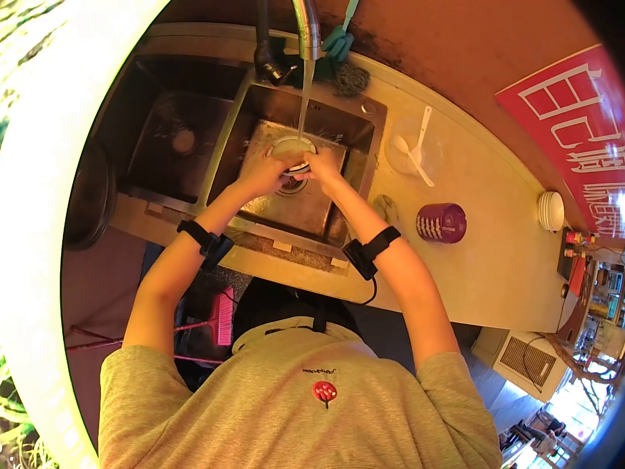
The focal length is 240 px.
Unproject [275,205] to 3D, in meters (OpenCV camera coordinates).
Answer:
(-0.108, -0.084, 0.700)

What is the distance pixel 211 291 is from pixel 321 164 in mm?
1278

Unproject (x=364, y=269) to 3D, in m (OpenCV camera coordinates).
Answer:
(0.086, 0.057, 0.386)

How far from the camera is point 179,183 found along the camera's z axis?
0.628m

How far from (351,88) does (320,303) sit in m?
0.487

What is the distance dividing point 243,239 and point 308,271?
15.9 cm

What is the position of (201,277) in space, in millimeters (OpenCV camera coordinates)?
(-682, 266, 1357)

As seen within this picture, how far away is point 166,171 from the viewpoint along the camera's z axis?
63.6 cm

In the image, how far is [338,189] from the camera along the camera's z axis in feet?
1.239

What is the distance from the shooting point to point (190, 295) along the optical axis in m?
1.364

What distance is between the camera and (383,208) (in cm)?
49.4

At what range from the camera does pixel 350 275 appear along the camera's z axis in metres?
0.538

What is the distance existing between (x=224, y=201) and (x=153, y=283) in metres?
0.160

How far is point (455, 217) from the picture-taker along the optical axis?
49.7cm

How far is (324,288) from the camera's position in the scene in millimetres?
531

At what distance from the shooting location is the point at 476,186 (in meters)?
0.596
